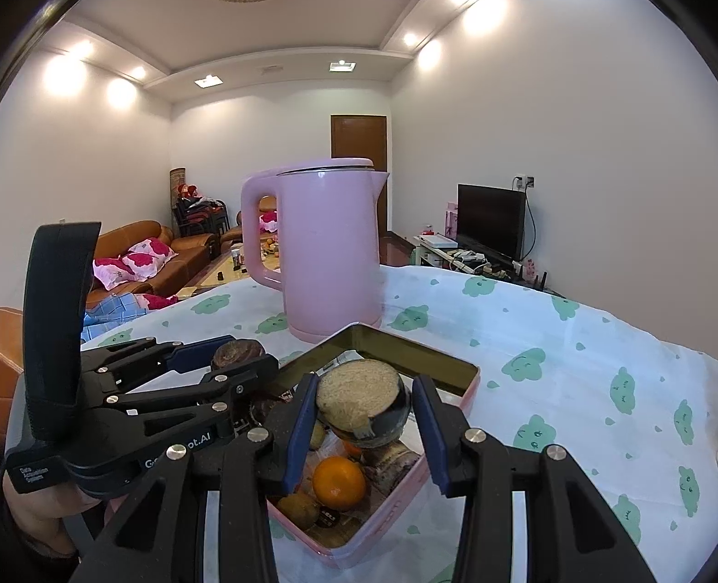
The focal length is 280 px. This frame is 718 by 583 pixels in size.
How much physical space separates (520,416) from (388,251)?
3.54 m

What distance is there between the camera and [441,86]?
2.25 metres

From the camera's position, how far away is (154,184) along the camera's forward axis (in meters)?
3.02

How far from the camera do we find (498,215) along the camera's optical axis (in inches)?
65.43

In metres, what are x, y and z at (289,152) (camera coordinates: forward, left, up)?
(3.824, 1.050, 2.126)

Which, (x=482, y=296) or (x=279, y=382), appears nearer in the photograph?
(x=279, y=382)

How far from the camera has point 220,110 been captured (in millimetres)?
3359

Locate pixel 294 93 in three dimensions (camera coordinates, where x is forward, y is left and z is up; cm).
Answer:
(351.0, 100.1, 309.4)

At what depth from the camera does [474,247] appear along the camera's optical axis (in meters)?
1.99

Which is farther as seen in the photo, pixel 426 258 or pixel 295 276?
pixel 426 258

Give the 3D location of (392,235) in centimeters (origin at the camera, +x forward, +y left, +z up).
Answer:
(427.1, -51.9, 86.4)

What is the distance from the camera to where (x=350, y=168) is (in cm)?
29.8

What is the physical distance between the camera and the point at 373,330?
295mm

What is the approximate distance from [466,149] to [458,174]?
26.3 centimetres

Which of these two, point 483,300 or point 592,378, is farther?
point 483,300

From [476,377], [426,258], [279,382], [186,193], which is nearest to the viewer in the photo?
[476,377]

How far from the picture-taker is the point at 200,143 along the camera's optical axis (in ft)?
11.37

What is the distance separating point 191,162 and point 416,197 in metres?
3.46

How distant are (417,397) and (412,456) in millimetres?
90

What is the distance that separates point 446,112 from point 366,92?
2109 millimetres

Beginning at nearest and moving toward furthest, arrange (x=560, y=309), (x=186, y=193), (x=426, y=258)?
1. (x=560, y=309)
2. (x=426, y=258)
3. (x=186, y=193)

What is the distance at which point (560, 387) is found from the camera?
0.806 feet

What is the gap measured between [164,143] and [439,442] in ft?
16.13
